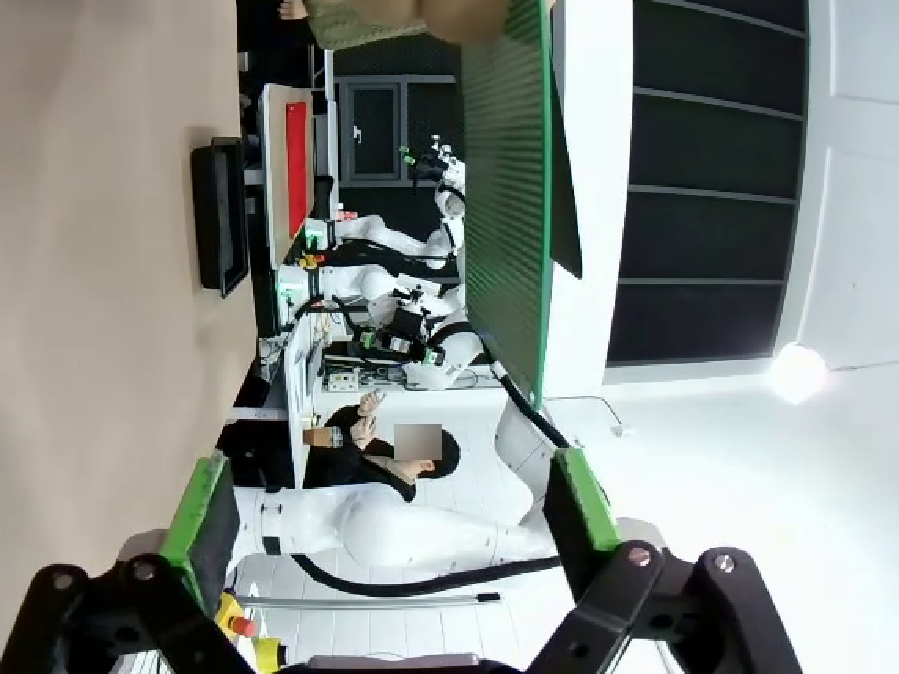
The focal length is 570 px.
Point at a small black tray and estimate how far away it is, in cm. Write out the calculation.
Pixel: (216, 164)
Opposite edges: (215, 137), (224, 297)
Apparent span = √((224 - 215)² + (297 - 137)²) = 160 px
Actual span ≈ 18.9 cm
Distance from the camera = focal length · actual span / apparent span = 570 · 18.9 / 160 = 67.3 cm
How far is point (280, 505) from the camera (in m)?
0.87
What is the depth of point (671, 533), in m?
3.39
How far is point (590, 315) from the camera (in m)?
4.93
